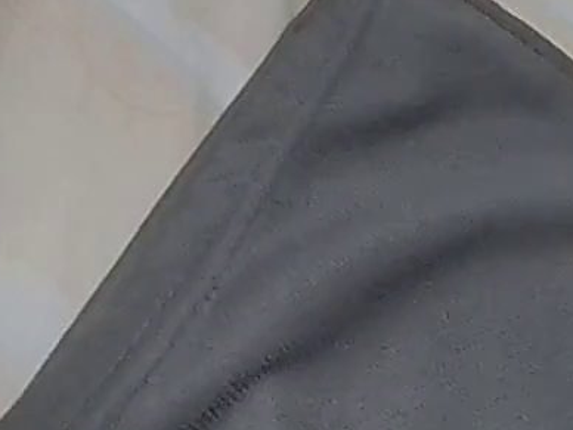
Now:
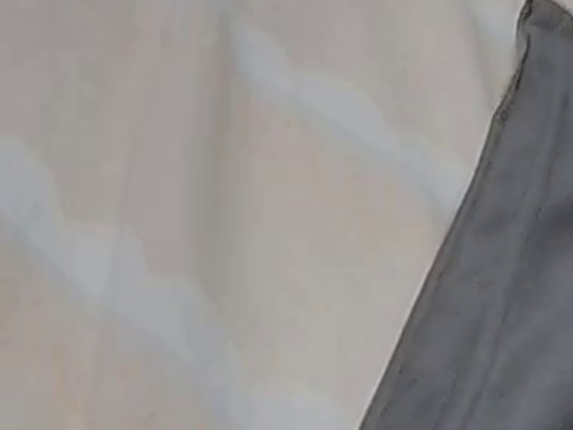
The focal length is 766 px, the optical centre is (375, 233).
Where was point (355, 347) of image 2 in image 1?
[85, 234]
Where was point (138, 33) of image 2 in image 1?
out of view
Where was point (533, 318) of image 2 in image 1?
[282, 230]
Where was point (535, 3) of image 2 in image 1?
out of view
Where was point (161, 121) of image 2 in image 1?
out of view
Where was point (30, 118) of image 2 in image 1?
out of view
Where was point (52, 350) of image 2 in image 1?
out of view
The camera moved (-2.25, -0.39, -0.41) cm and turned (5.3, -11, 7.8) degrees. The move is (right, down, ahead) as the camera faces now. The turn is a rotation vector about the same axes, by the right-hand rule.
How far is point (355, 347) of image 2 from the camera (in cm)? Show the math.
Match in image 1: (85, 234)
Lens distortion: too large to triangulate
Estimated depth: about 15.5 cm
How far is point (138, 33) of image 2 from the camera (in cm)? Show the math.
Match in image 1: out of view, so can't triangulate
Estimated depth: about 17.9 cm
